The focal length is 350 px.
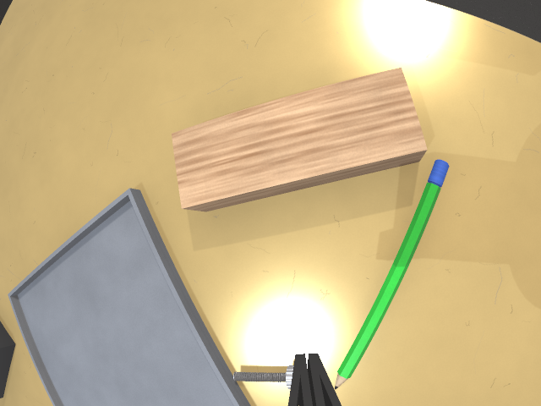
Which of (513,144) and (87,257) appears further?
(87,257)

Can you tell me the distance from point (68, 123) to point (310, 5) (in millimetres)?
215

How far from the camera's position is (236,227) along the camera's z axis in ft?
0.68

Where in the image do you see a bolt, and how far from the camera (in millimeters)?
[266, 376], 187 millimeters

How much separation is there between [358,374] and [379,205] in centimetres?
9.7

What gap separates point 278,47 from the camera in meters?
0.21

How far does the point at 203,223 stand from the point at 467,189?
0.516ft

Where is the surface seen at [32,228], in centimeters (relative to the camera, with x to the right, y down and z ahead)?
(-21.3, 2.3, 26.4)

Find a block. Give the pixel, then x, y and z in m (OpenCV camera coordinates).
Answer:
(299, 142), at (0.014, -0.030, 0.171)

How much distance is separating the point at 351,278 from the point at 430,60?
0.447 ft

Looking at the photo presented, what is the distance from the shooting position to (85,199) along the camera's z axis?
0.806ft

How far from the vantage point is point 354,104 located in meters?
0.16

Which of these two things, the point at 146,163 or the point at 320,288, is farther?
the point at 146,163

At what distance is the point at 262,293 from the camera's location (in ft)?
0.66

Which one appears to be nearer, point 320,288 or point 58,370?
point 320,288

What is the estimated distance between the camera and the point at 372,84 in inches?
6.39

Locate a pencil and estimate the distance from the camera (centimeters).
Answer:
(395, 271), 17.3 centimeters

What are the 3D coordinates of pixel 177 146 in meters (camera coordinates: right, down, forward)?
(-0.052, -0.031, 0.190)

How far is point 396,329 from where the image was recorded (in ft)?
0.58

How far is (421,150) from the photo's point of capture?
0.15 meters
